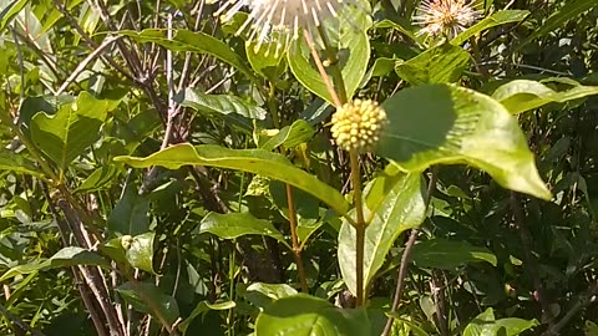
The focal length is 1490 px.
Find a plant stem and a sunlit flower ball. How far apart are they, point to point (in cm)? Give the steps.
Plant stem: at (288, 202), depth ≈ 65.1 cm
Sunlit flower ball: at (358, 125), depth ≈ 50.3 cm
Offset in the image plane ≈ 3.8 cm
Depth offset = 65.1 − 50.3 = 14.8 cm
Distance = √(offset in the image plane² + depth offset²) = √(3.8² + 14.8²) = 15.3 cm
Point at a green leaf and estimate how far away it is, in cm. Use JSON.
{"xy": [242, 163], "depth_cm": 51.3}
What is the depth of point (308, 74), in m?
0.576
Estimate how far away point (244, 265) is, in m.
0.794
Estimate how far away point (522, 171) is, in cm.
45.4
